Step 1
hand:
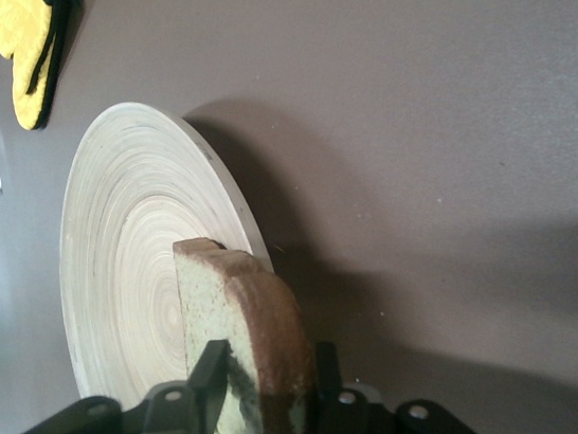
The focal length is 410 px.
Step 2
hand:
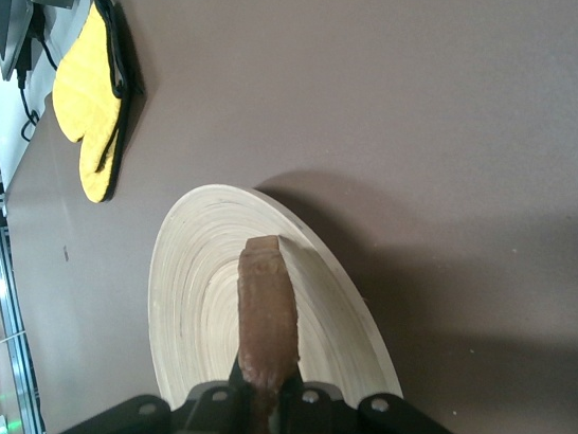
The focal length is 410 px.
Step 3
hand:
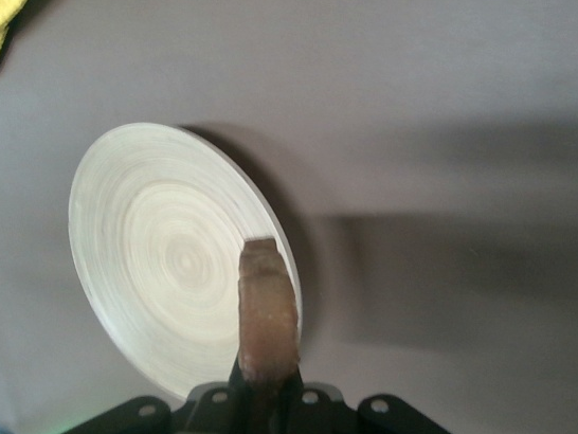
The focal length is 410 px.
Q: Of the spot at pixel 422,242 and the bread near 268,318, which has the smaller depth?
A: bread near 268,318
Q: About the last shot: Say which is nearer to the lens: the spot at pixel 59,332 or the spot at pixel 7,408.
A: spot at pixel 59,332
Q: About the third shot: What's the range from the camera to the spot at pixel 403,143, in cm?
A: 31
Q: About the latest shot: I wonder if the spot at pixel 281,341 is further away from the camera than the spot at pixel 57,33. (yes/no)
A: no
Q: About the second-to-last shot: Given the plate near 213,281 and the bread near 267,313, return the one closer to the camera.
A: bread
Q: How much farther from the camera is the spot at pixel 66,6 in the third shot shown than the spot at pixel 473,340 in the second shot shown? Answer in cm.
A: 23
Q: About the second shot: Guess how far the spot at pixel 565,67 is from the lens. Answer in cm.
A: 16
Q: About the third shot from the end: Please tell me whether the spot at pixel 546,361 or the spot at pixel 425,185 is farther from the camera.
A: spot at pixel 425,185
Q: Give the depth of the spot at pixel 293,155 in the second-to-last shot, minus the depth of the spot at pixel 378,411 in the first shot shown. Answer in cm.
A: 18
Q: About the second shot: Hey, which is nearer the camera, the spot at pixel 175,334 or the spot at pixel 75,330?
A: spot at pixel 175,334
